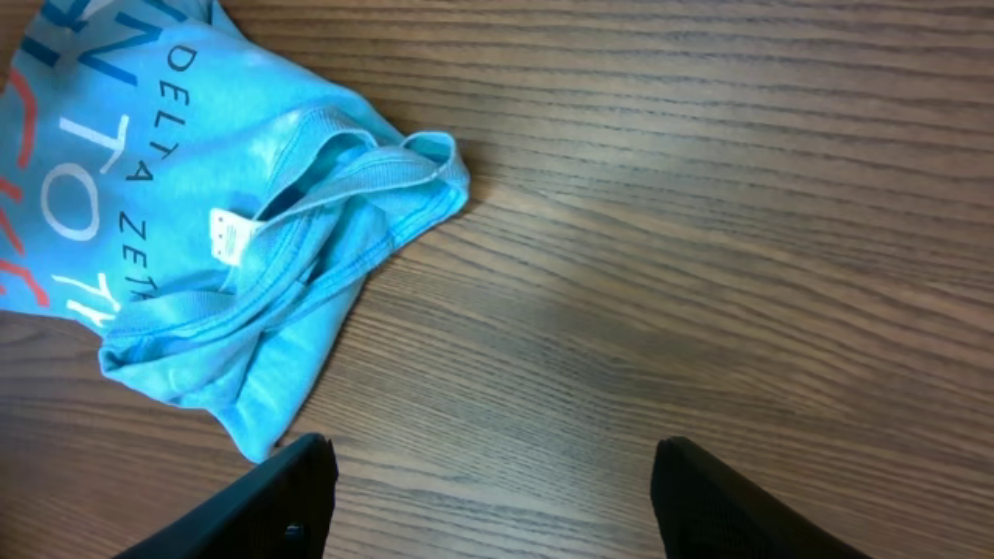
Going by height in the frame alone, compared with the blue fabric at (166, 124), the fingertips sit lower.
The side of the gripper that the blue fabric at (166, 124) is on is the left.
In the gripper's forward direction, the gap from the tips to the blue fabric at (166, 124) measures 18 cm.
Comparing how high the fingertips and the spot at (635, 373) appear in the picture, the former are lower.
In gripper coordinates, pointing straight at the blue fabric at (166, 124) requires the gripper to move up.
